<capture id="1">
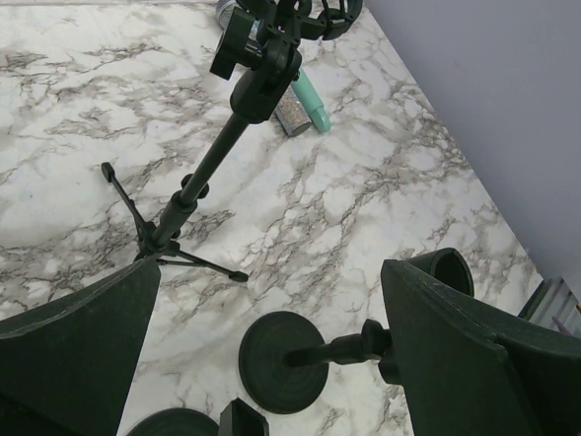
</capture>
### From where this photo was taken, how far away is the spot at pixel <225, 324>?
That's 42.1 centimeters.

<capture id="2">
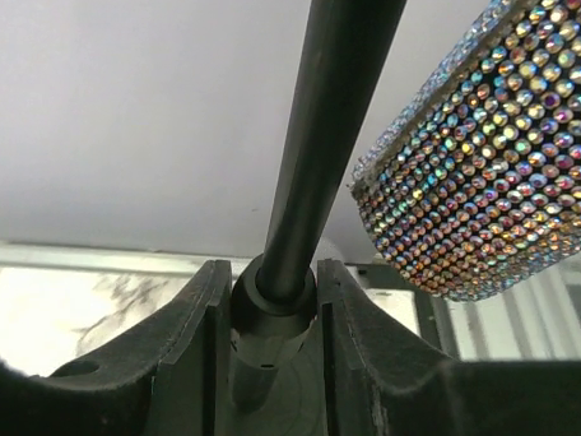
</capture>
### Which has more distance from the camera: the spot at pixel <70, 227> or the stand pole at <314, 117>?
The spot at pixel <70, 227> is more distant.

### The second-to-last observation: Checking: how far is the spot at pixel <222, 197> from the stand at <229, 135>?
Around 27.6 centimeters, point to point.

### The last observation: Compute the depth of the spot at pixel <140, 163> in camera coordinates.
Maybe 28.2 centimeters.

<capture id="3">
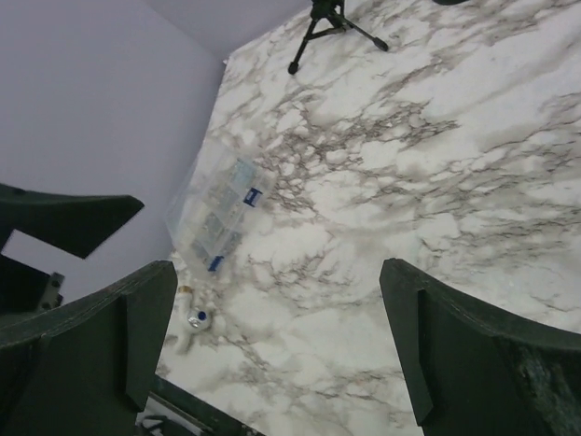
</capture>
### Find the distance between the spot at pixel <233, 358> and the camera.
It's about 51.5 centimeters away.

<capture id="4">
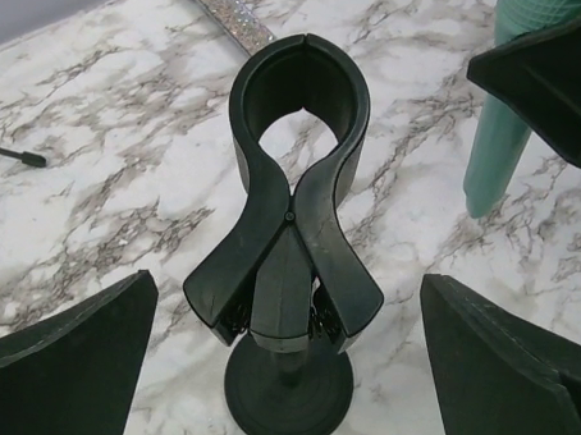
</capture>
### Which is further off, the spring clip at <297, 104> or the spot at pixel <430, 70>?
The spot at pixel <430, 70> lies farther out.

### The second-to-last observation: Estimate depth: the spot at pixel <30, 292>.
Around 25.7 centimeters.

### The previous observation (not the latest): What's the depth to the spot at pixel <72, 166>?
I'd estimate 66.3 centimeters.

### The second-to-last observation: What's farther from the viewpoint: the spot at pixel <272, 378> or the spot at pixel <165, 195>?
The spot at pixel <165, 195> sits farther back.

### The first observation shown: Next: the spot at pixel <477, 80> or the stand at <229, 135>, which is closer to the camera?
The closer one is the stand at <229, 135>.

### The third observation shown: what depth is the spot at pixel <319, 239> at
It's about 48.1 centimeters away.

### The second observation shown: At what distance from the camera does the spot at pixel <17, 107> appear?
That's 24.6 centimeters.

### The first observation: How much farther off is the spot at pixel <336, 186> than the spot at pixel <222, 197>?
By about 10.7 centimeters.

